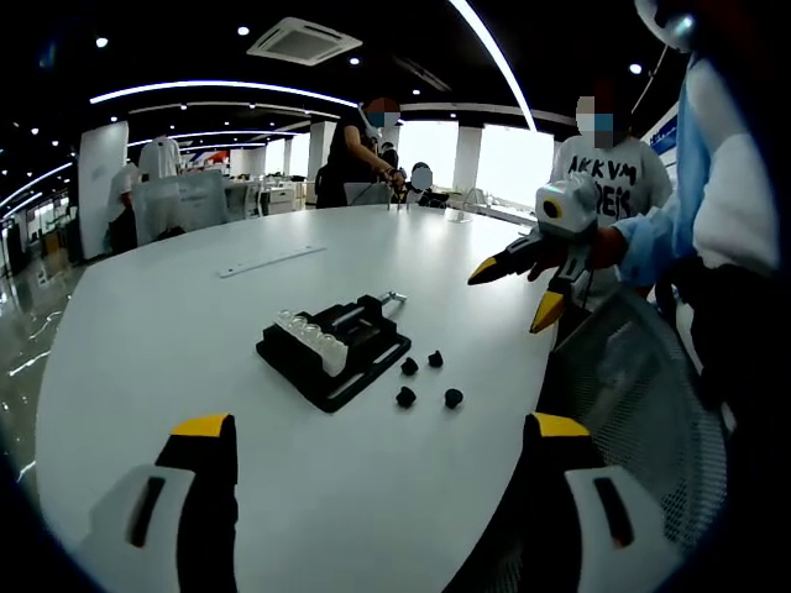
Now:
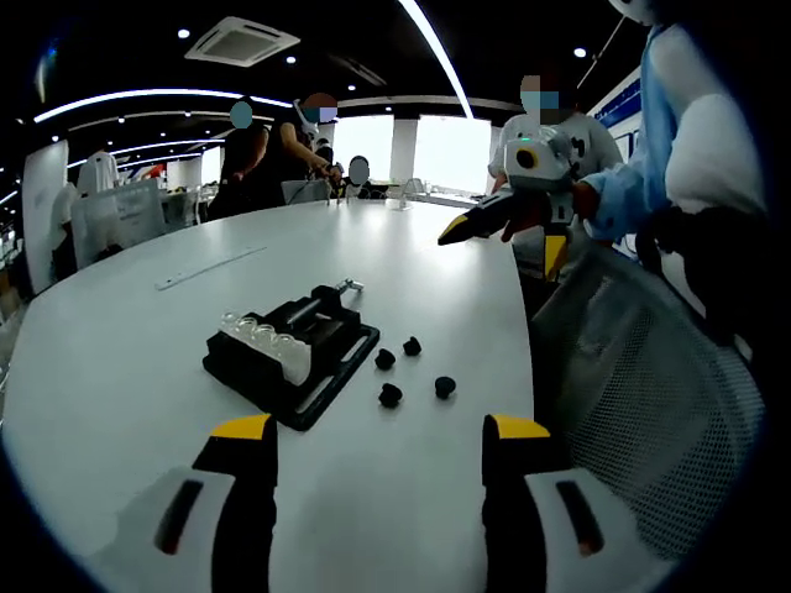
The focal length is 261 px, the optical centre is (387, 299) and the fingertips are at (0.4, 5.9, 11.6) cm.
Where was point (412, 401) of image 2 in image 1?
[425, 405]
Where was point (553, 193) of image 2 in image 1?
[573, 243]
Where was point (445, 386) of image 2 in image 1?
[453, 397]
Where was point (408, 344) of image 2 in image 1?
[433, 356]
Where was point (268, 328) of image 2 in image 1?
[316, 327]
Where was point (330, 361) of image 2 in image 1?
[364, 361]
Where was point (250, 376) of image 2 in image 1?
[295, 363]
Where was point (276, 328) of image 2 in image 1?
[322, 327]
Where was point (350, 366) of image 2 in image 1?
[379, 367]
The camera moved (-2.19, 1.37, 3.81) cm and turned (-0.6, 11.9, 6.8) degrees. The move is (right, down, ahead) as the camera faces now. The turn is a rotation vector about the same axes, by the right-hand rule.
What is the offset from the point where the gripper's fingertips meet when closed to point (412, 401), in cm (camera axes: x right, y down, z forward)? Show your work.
Match in image 1: (425, 405)
Lens distortion: too large to triangulate
Depth ~ 21.1 cm
Right of the camera ~ 2.1 cm
Down from the camera ~ 8.7 cm
From the fingertips = (right, down, depth) - fingertips = (2.1, 8.7, 21.1) - (0.4, 5.9, 11.6) = (1.7, 2.8, 9.5) cm
Between the fingers? no
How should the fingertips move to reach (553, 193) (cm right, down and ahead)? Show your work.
Match in image 1: (573, 243)
Lens distortion: too large to triangulate
Depth ~ 21.8 cm
Right of the camera ~ 17.6 cm
Down from the camera ~ -11.3 cm
From the fingertips = (right, down, depth) - fingertips = (17.6, -11.3, 21.8) - (0.4, 5.9, 11.6) = (17.2, -17.2, 10.2) cm
Between the fingers? no
